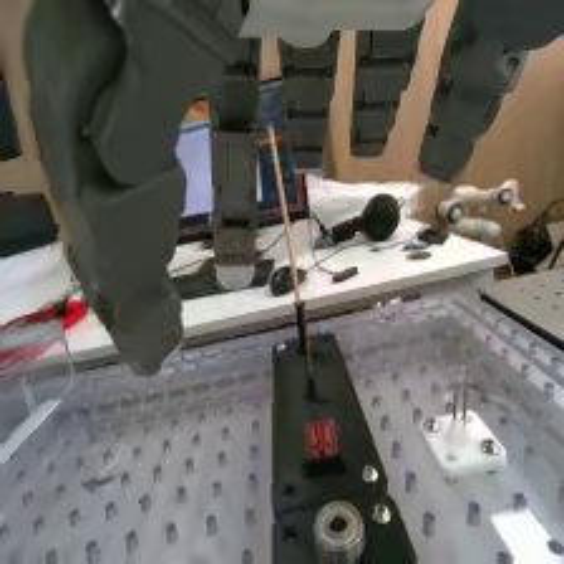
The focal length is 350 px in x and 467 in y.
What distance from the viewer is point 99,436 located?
0.999ft

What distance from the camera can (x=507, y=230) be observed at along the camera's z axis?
259.8cm

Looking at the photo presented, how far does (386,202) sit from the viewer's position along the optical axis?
969 millimetres

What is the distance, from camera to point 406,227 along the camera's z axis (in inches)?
41.47

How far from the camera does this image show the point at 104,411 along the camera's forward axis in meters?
0.338

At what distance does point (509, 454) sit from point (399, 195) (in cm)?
95.9

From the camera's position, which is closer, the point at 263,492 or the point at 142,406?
the point at 263,492

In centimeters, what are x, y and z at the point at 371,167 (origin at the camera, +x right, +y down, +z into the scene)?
(58.7, -58.5, 236.1)

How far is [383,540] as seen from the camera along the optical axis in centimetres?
16.9

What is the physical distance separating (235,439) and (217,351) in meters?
0.151

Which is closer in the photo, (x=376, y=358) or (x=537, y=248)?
(x=376, y=358)

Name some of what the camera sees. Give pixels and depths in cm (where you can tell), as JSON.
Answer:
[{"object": "red block", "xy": [321, 439], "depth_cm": 21.6}, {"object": "upright bearing", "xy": [338, 530], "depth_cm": 16.6}, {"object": "small white square plate", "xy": [462, 441], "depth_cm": 21.2}, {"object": "bar", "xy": [285, 212]}]

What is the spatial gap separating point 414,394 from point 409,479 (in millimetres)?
77

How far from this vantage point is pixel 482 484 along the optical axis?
0.193m

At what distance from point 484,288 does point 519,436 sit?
0.777 feet

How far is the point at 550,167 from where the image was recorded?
2.529m

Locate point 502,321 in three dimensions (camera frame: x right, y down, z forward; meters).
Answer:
(0.218, 0.031, 0.344)

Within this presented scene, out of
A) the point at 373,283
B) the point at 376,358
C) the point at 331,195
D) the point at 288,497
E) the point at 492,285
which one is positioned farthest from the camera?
the point at 331,195
